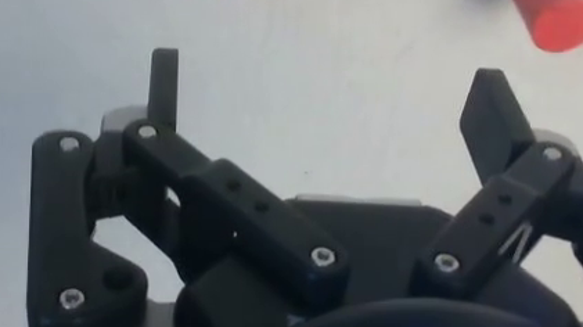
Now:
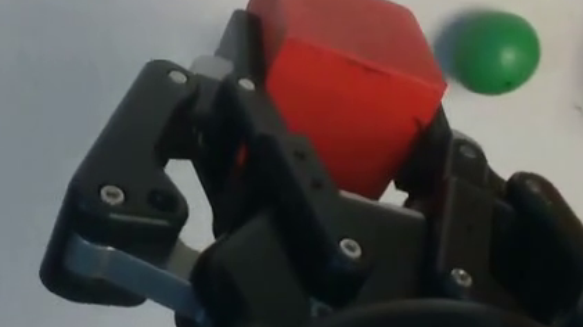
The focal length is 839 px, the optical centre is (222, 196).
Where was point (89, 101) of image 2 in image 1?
[321, 19]
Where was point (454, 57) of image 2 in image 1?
out of view
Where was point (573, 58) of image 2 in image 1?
out of view
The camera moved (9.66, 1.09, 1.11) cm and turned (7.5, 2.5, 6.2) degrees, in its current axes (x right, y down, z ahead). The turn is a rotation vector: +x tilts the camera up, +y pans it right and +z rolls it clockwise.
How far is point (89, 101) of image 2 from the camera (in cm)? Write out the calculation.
In image 1: (321, 19)
Lens distortion: small
Corrected for the turn = (321, 19) rotated by (-7.5, -2.5, -6.2) degrees = (269, 124)
Disparity in x = 269 - 89 = 180 px
Pixels from centre = 269 - 222 = 47 px
Depth = (focal length * move right - pixels from centre * move ahead) / disparity = (839 * 9.66 - 47 * 1.11) / 180 = (8104.74 - 52.17) / 180 = 8052.57 / 180 = 44.7 cm
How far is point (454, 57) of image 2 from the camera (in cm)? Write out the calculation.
In image 1: out of view, so can't triangulate
Depth by eye ~ 44.1 cm
